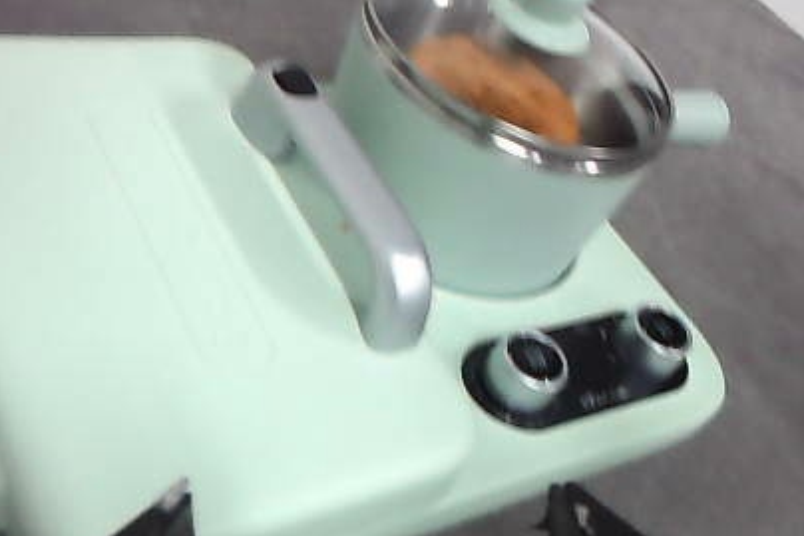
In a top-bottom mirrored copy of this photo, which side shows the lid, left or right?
right

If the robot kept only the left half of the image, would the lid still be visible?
no

